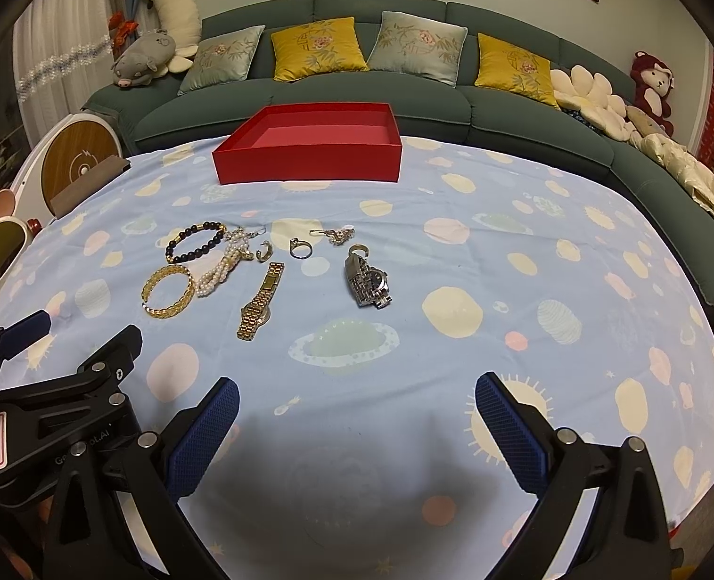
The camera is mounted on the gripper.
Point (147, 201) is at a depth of 12.7 inches.
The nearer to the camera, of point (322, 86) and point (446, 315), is point (446, 315).
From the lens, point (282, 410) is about 6.4 inches away.
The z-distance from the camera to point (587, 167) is 31.8 inches.
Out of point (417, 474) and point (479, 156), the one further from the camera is point (479, 156).
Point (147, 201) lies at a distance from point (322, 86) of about 32.8 inches.
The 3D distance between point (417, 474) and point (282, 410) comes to 3.5 inches.
